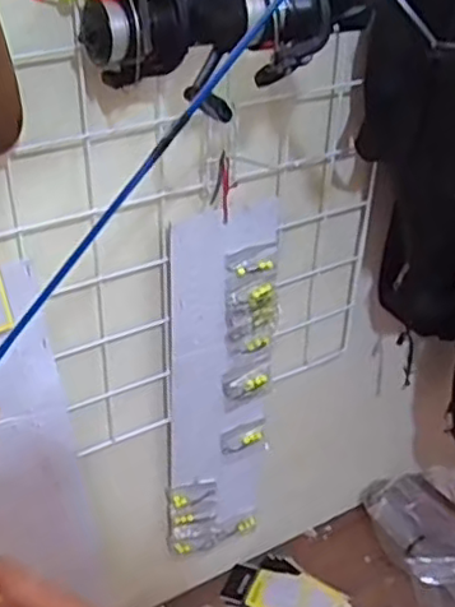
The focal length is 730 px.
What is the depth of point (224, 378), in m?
0.695
